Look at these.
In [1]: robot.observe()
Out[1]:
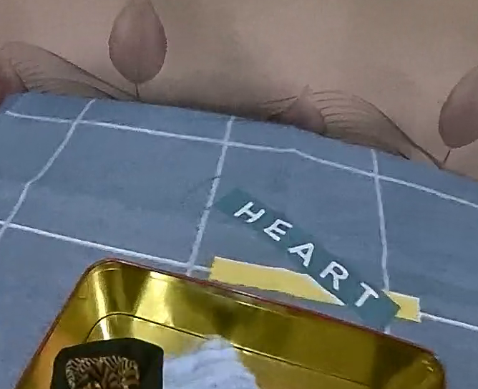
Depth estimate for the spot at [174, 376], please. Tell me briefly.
16.9 centimetres or so.
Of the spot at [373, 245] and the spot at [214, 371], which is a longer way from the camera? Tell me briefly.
Looks like the spot at [373, 245].
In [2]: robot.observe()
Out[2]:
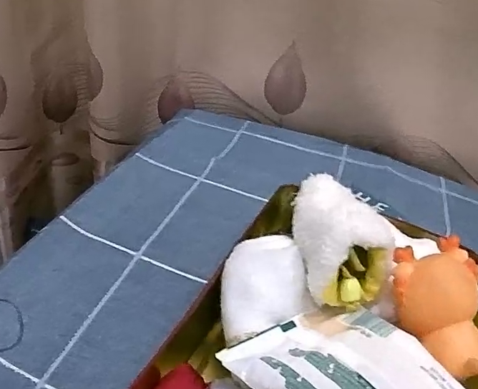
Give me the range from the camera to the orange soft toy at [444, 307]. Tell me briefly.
Around 21.4 centimetres.
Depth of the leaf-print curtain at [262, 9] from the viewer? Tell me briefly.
48.8 centimetres from the camera.
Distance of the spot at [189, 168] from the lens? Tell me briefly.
43.8 centimetres from the camera.
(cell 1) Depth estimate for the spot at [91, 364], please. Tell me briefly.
11.1 centimetres or so.
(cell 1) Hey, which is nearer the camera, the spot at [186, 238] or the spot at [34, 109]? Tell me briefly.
That's the spot at [186, 238].
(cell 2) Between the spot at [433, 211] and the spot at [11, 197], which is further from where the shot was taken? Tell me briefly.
Looks like the spot at [11, 197].
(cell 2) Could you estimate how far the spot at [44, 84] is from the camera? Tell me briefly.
I'd say 60.4 centimetres.
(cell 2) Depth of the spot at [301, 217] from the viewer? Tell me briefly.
Roughly 24.1 centimetres.
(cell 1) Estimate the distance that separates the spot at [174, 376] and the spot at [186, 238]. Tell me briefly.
Roughly 11.7 centimetres.
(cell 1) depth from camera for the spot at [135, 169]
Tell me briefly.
Looks like 31.6 centimetres.
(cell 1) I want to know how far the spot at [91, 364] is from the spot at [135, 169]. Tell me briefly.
approx 21.8 centimetres
